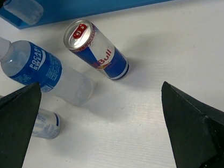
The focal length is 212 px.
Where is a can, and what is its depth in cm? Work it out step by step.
Pixel: (41, 123)
Opposite edges: (44, 138), (51, 111)
Size in the image = sqrt((51 - 44)^2 + (138 - 111)^2) = 28 px
Real size ≈ 5.0 cm
Depth = focal length * real size / size in the image = 212 * 5.0 / 28 = 37.9 cm
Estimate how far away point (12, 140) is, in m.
0.108
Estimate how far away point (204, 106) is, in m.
0.099
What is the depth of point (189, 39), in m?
0.363
